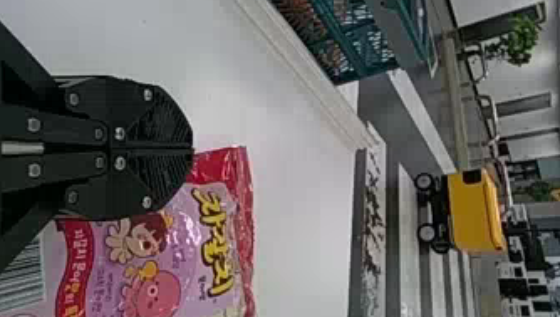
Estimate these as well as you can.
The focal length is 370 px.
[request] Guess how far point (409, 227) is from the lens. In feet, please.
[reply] 10.8 ft
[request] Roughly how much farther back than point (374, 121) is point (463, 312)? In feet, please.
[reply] 5.1 ft
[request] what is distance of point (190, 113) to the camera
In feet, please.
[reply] 1.1 ft
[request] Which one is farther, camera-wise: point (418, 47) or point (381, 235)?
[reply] point (381, 235)
